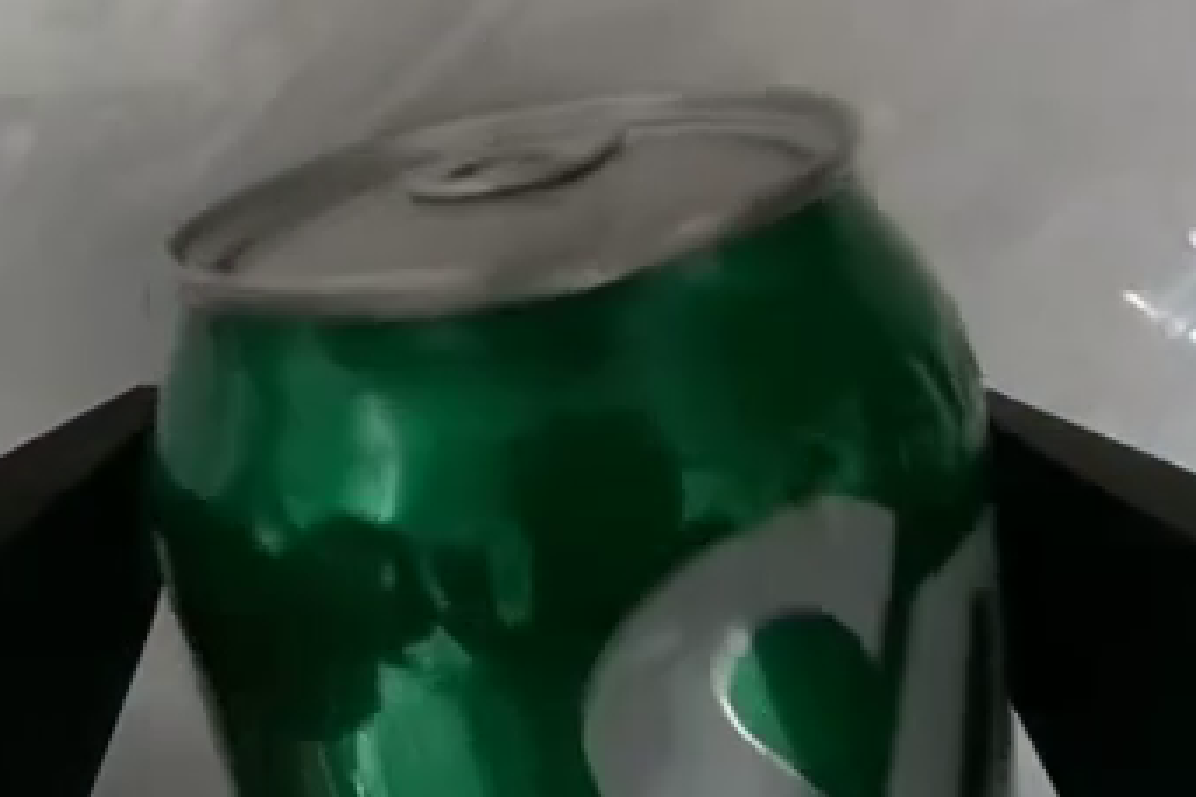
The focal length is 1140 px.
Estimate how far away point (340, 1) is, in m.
0.11
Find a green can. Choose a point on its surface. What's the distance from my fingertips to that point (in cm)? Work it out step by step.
Where the fingertips would meet: pixel (545, 432), depth ≈ 11.0 cm
Green can: pixel (589, 508), depth ≈ 7.2 cm
Forward = object depth - fingertip depth = 7.2 - 11.0 = -3.8 cm
Right of the fingertips ≈ -0.1 cm
Down from the fingertips ≈ -0.2 cm
Total distance = sqrt(forward^2 + right^2 + down^2) = sqrt((-3.8)^2 + (-0.1)^2 + (-0.2)^2) = 3.8 cm
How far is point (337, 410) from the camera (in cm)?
7.6
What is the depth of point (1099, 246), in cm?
12.6
